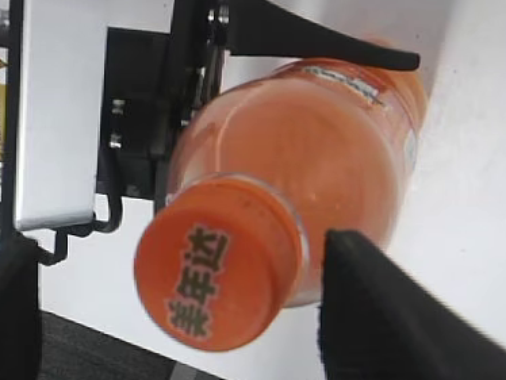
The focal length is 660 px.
required vertical TCP shift to the bottle, wrist frame = up by 0.005 m
end effector line-up move for the cap = right by 0.007 m / up by 0.000 m
TCP lateral offset to the bottle = right by 0.031 m
